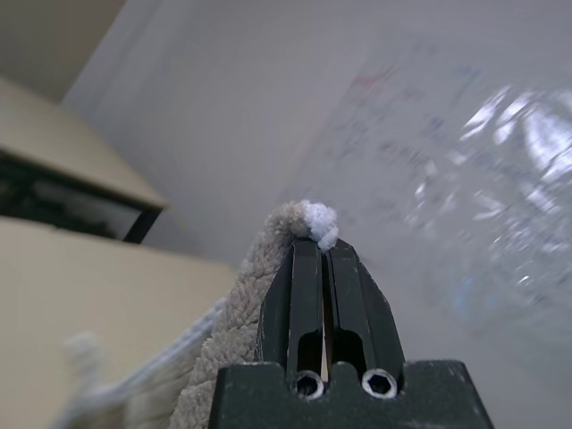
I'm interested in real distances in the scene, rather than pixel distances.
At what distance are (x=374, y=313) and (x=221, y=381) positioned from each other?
0.043 m

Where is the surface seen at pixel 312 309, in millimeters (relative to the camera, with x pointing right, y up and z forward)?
(8, -23, 88)

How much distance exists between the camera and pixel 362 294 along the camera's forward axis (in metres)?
0.094

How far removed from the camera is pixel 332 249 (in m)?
0.113

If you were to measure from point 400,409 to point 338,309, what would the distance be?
0.031 metres

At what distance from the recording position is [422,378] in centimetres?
6.6

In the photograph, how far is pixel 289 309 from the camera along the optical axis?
8.9 cm

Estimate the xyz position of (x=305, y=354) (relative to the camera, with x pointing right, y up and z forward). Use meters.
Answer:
(0.005, -0.032, 0.080)

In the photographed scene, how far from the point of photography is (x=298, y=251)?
0.360ft

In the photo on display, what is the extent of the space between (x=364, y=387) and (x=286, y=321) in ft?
0.085

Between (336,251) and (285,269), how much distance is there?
0.061 ft

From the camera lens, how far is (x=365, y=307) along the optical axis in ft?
0.293

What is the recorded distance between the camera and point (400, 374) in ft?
0.227

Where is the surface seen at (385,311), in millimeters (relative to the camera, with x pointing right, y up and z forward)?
(27, -24, 90)

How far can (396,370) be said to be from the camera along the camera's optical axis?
0.236 ft

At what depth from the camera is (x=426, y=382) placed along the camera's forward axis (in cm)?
6.5
